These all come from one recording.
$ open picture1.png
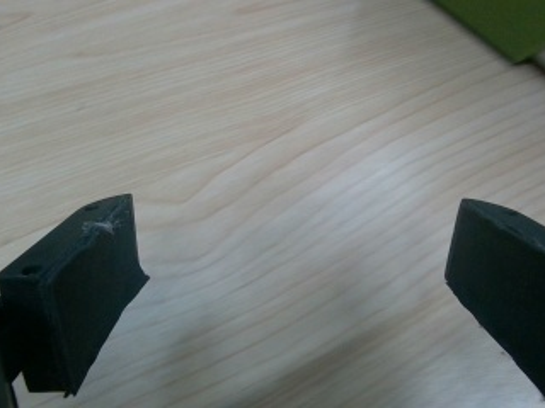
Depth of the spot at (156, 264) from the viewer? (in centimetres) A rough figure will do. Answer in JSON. {"answer_cm": 13}
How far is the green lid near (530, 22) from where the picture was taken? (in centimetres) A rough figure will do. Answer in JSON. {"answer_cm": 17}
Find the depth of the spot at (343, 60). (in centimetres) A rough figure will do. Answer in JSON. {"answer_cm": 19}
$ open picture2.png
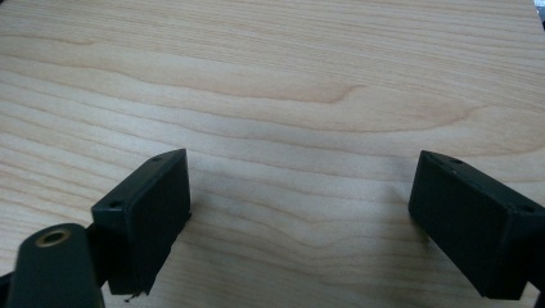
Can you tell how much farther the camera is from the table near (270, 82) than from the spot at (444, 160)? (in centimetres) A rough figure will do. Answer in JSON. {"answer_cm": 5}
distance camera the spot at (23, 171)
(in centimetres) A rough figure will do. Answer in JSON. {"answer_cm": 11}
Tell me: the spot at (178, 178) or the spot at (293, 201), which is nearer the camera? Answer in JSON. {"answer": "spot at (178, 178)"}
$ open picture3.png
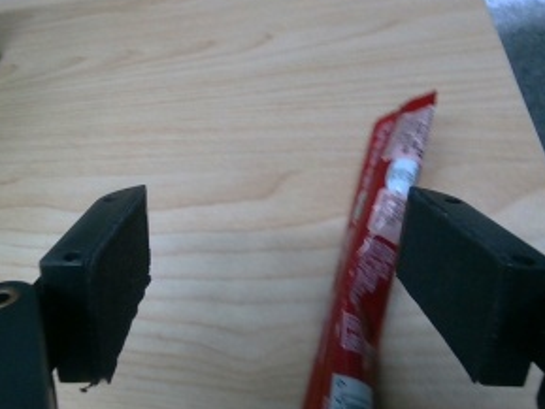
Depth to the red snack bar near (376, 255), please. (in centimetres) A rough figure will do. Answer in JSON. {"answer_cm": 12}
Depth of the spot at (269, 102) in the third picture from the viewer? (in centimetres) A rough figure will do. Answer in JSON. {"answer_cm": 19}
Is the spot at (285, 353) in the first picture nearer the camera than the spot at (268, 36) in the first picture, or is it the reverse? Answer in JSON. {"answer": "spot at (285, 353) in the first picture"}
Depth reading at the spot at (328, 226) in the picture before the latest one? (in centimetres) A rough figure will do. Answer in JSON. {"answer_cm": 10}
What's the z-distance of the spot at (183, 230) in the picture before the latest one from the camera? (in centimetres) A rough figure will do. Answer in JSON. {"answer_cm": 10}
